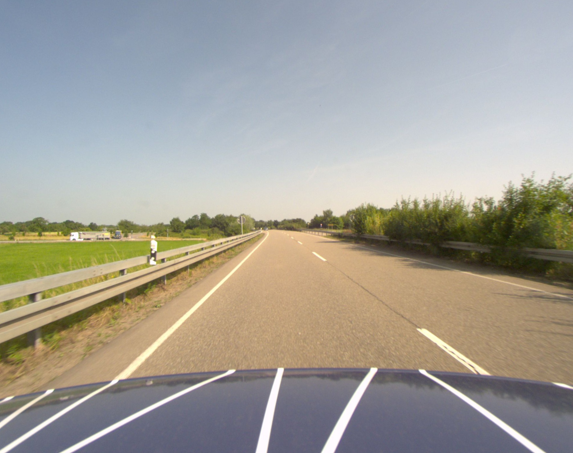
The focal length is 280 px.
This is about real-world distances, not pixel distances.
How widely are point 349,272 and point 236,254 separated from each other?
963 centimetres

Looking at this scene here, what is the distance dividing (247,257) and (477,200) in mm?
10693

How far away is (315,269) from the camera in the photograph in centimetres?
1037

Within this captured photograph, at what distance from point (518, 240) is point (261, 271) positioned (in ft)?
27.1

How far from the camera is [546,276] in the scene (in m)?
8.04

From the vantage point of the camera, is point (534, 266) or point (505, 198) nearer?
point (534, 266)

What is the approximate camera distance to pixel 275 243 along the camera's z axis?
25875 millimetres

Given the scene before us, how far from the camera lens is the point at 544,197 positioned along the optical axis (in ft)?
27.1

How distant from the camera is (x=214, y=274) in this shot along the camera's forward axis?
978 cm

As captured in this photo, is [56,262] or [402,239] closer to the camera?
[402,239]

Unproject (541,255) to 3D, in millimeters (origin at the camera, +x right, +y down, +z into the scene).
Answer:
(7048, 805, 7750)

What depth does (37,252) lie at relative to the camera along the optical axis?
6443cm

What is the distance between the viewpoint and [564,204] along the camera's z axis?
809cm

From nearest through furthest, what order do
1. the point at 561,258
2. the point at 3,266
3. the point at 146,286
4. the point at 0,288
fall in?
the point at 146,286 < the point at 561,258 < the point at 0,288 < the point at 3,266

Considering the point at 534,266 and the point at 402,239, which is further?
the point at 402,239

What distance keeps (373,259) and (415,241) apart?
296cm

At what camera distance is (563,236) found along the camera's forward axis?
24.9ft

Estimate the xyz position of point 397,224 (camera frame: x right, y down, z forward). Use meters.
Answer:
(6.30, -0.13, 15.83)

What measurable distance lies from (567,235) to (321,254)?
9678 mm

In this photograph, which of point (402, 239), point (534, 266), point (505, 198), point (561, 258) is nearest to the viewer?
point (561, 258)

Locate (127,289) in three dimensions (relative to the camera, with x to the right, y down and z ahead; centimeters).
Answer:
(-305, 121, 523)

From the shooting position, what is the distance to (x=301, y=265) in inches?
445

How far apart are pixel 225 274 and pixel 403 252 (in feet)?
34.4
